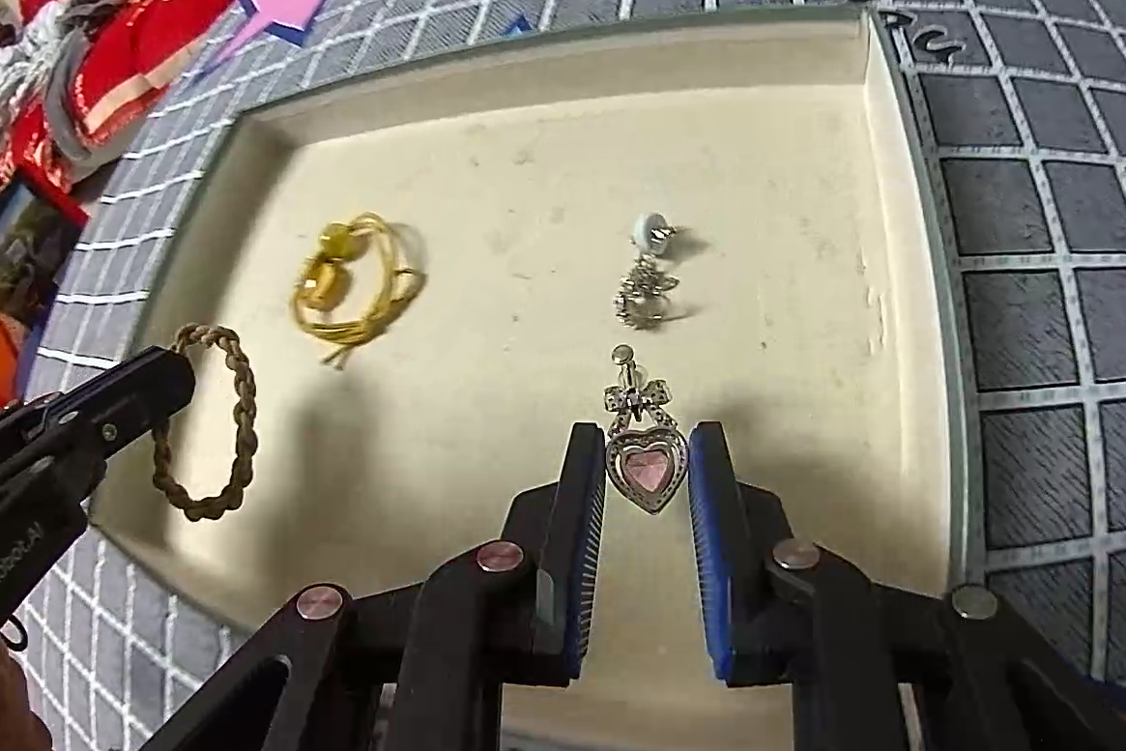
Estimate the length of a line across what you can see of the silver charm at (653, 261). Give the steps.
Actual span: about 3.4 cm
Endpoints: (634, 329), (666, 221)
Span in the image = sqrt((666 - 634)^2 + (329 - 221)^2) = 113 px
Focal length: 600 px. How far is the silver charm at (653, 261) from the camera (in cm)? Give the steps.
Depth = focal length * actual span / span in the image = 600 * 3.4 / 113 = 18.1 cm
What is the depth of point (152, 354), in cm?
14.1
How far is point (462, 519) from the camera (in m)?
0.156
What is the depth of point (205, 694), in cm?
4.1
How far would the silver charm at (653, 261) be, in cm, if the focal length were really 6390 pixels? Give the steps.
Depth = focal length * actual span / span in the image = 6390 * 3.4 / 113 = 192.3 cm
